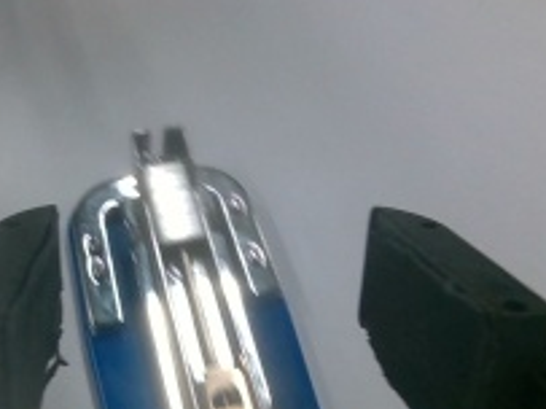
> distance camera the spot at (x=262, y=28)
around 252 millimetres
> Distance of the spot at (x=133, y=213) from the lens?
around 158 millimetres
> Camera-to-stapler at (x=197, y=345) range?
around 137 millimetres
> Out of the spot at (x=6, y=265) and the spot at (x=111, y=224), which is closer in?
the spot at (x=6, y=265)
